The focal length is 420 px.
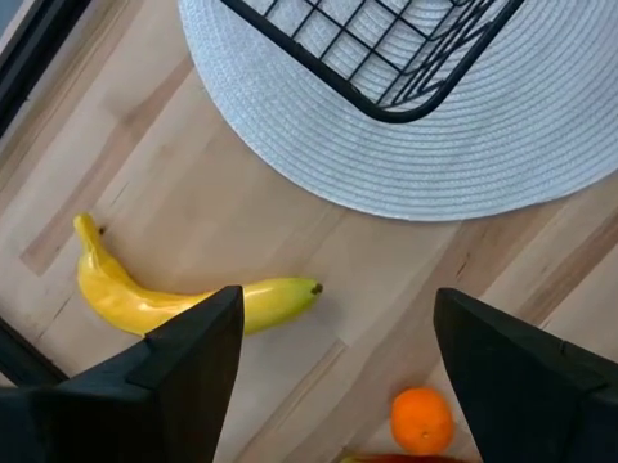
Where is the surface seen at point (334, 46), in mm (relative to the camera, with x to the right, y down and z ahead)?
(18, -130, 294)

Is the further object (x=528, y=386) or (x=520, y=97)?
(x=520, y=97)

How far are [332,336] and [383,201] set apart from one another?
107mm

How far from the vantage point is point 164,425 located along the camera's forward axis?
0.060 meters

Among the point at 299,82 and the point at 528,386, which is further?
the point at 299,82

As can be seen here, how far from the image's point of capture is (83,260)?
30.8 cm

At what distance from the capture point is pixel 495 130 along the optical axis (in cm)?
28.5

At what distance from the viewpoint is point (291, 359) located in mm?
316

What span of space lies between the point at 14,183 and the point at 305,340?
0.266 m

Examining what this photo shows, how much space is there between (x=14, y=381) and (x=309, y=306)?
0.247 m

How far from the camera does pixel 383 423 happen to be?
0.311 m

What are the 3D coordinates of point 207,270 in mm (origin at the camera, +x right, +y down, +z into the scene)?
(-77, 30, 320)

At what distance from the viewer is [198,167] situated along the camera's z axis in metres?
0.315

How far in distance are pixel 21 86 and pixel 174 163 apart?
135 millimetres

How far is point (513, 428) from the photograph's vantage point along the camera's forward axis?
7.3cm

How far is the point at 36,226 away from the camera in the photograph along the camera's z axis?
0.335m

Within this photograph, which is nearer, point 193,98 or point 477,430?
point 477,430
